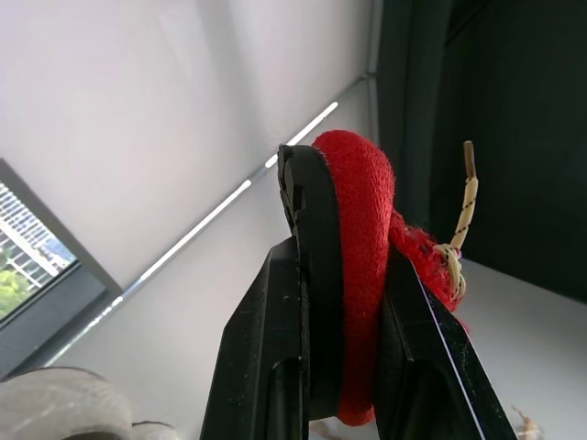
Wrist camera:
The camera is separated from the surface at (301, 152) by 8 centimeters.
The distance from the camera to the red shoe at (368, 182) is 7 centimeters.
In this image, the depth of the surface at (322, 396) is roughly 7 centimeters.
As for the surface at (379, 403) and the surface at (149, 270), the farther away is the surface at (149, 270).
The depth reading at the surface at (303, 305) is 6 centimeters.
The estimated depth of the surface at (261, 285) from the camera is 7 centimeters.
